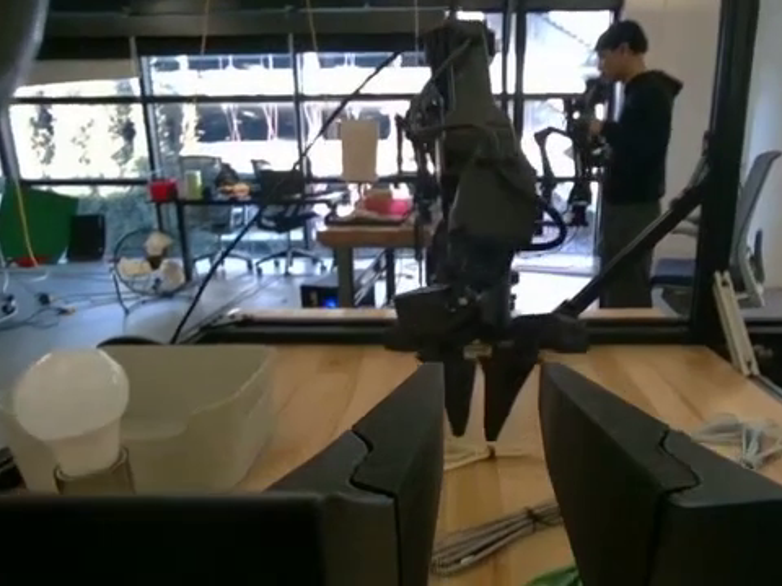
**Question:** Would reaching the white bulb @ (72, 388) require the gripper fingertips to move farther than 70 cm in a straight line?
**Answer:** Nope

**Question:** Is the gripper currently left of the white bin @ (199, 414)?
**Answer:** Nope

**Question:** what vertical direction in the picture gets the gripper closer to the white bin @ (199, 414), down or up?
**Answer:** Down

